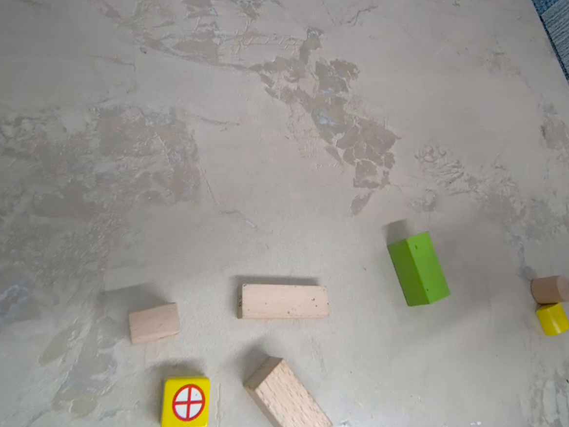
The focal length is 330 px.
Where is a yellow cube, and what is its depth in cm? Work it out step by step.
Location: (186, 402)
Endpoints: (163, 404), (209, 406)
Apparent span = sqrt((209 - 163)**2 + (406 - 404)**2) = 46 px
Real span ~ 2.9 cm
Distance from the camera = focal length * real span / apparent span = 330 * 2.9 / 46 = 20.8 cm
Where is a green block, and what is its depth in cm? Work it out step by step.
Location: (420, 274)
Endpoints: (398, 278), (439, 263)
Apparent span = sqrt((439 - 398)**2 + (278 - 263)**2) = 44 px
Real span ~ 4.0 cm
Distance from the camera = focal length * real span / apparent span = 330 * 4.0 / 44 = 30.0 cm
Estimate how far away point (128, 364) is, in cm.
22.4
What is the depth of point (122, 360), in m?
0.223
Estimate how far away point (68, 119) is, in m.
0.247
